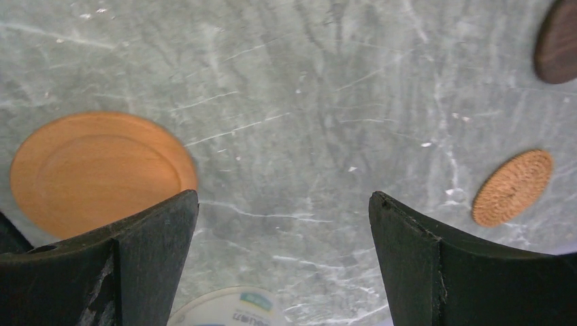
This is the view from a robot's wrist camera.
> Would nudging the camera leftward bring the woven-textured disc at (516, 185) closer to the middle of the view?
no
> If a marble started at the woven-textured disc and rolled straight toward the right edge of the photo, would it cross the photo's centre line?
no
